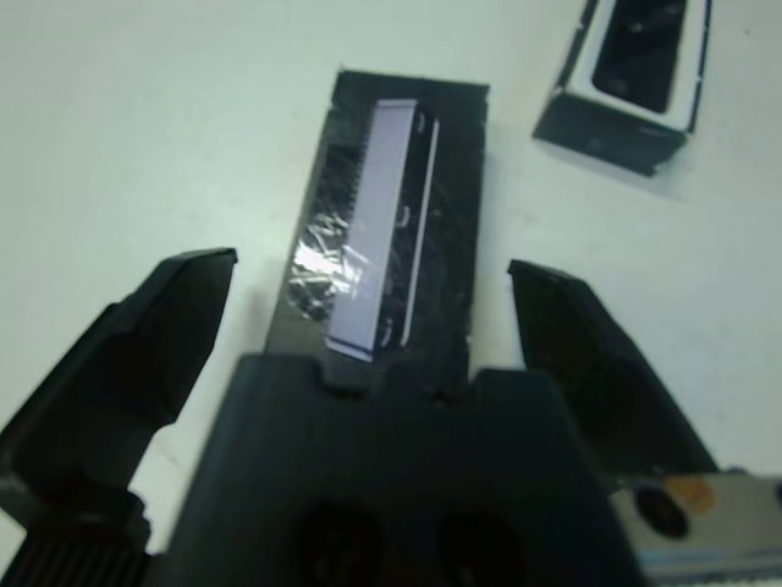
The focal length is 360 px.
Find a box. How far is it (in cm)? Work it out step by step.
Position in the image: (638, 76)
Opposite edges: (570, 51), (699, 95)
Apparent size = √((699 − 570)² + (95 − 51)²) = 136 px
Actual size ≈ 5.1 cm
Distance = focal length × actual size / apparent size = 360 × 5.1 / 136 = 13.5 cm
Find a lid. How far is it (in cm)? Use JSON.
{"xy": [390, 230], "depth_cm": 11.4}
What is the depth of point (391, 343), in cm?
10.2
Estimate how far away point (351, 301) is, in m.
0.11
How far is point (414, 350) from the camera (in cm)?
10.1
